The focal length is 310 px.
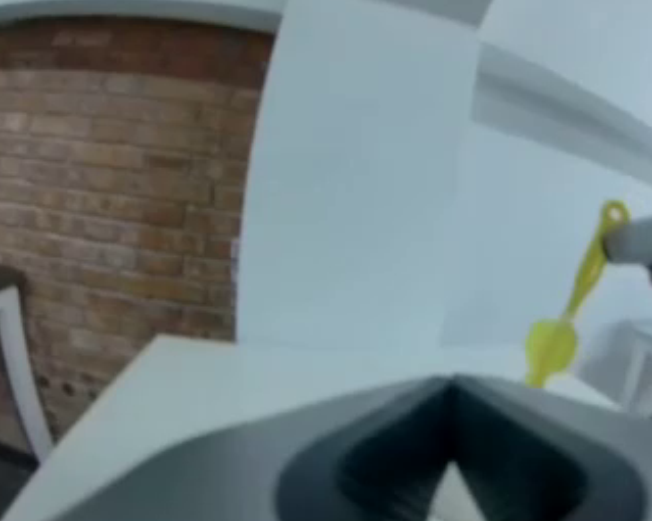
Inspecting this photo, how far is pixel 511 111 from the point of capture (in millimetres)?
701

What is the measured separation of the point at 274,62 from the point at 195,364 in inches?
21.24

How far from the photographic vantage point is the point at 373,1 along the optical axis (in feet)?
1.64

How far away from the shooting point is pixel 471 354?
0.60 m

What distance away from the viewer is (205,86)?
710 millimetres

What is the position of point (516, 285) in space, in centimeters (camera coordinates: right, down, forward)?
(54.5, 8.5, 78.7)

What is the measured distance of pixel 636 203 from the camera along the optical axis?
75.2 cm

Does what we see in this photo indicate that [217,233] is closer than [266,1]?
No

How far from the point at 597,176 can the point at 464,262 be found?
597 millimetres

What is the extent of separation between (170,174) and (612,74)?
4.108 ft

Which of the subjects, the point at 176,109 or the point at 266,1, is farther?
the point at 176,109

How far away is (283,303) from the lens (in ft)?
2.01

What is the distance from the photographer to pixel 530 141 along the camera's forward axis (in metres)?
0.71

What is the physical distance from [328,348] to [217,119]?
57.7cm

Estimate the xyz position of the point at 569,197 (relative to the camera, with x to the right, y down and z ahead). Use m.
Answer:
(0.746, -0.193, 0.744)

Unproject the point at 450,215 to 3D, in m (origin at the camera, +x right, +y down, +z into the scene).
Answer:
(0.247, -0.090, 0.583)

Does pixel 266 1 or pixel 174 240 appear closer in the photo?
pixel 266 1

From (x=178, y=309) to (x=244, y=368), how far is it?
37.0 cm

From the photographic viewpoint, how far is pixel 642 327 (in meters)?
0.70

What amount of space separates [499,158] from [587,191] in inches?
14.85

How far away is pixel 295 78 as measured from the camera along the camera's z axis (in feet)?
1.76
